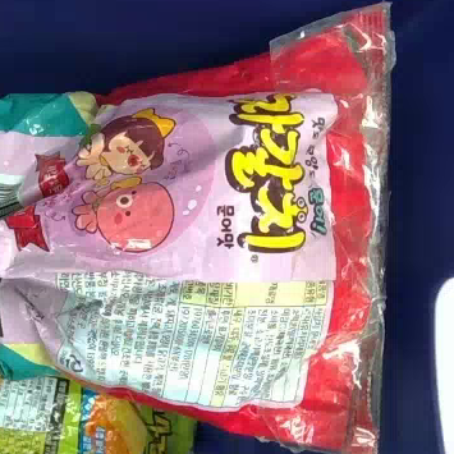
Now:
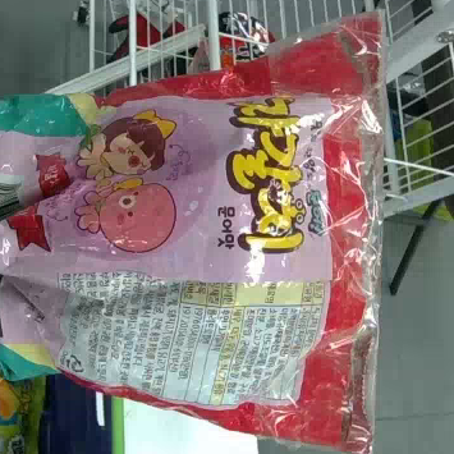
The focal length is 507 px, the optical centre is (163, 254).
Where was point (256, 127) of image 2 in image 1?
moved
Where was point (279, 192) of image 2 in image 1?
moved
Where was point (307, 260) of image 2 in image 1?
moved
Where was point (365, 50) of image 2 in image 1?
moved
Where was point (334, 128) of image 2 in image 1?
moved
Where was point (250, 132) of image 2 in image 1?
moved
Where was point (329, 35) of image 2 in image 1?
moved
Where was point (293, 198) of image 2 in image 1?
moved
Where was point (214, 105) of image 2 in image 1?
moved
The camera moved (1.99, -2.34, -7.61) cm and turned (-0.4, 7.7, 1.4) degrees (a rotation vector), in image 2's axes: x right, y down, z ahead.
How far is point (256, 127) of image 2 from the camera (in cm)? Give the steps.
Same point in image 1: it moved, so can't triangulate
Estimated depth ≈ 17.3 cm
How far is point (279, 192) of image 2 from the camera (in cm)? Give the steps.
Same point in image 1: it moved, so can't triangulate
Estimated depth ≈ 17.0 cm
